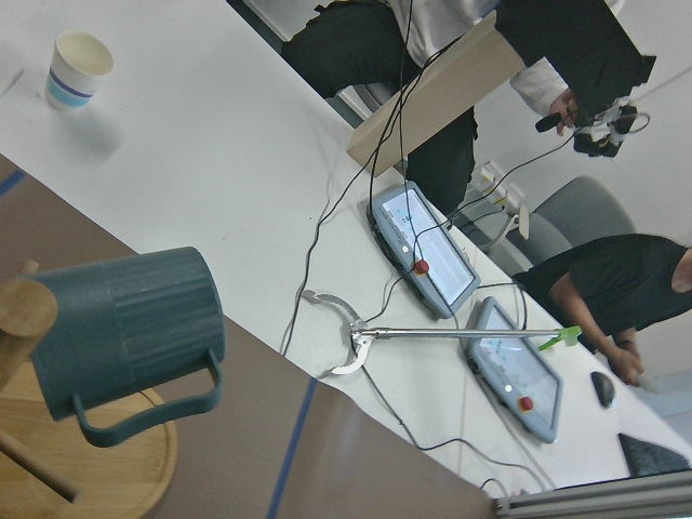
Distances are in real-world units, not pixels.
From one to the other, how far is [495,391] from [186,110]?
2.703ft

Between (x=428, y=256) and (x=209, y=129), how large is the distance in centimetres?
52.7

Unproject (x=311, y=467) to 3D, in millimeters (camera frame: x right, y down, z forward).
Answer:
(-41, 243, 595)

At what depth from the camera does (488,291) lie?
1275 millimetres

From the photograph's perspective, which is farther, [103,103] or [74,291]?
[103,103]

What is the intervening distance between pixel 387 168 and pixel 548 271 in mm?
963

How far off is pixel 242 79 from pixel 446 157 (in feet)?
1.850

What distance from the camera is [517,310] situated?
4.355 ft

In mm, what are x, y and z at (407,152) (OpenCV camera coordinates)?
(132, -239, 1098)

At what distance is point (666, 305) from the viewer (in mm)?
1655

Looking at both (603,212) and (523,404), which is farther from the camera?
(603,212)

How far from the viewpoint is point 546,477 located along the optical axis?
108.5 centimetres

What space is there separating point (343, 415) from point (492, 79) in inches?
26.63

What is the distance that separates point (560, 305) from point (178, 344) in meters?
1.638

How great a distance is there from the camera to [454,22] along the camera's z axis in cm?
131.9

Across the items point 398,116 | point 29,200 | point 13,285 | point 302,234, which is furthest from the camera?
point 398,116

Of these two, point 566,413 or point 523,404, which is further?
point 566,413

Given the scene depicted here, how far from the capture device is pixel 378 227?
1.046 meters

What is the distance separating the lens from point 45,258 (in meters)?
0.495

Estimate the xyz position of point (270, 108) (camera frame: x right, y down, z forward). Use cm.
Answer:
(-15.2, -31.0, 101.4)

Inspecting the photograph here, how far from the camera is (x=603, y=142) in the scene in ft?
3.449

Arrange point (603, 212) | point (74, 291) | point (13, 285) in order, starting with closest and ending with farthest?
1. point (13, 285)
2. point (74, 291)
3. point (603, 212)

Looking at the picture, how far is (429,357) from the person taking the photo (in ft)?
3.310
